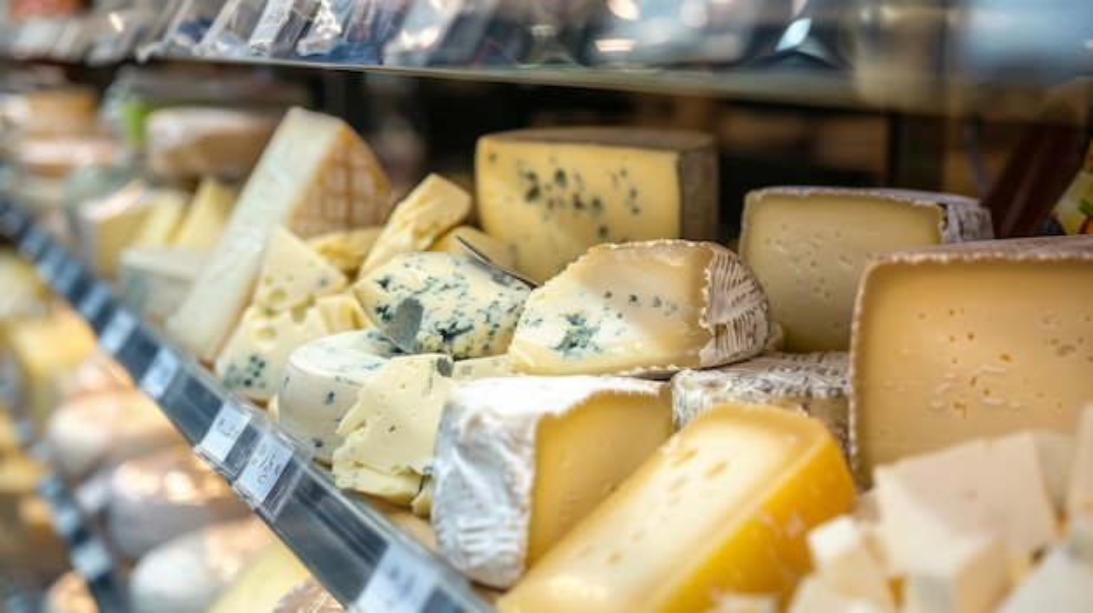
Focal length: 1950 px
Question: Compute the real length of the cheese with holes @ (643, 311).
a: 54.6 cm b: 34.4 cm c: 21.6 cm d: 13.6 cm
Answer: d

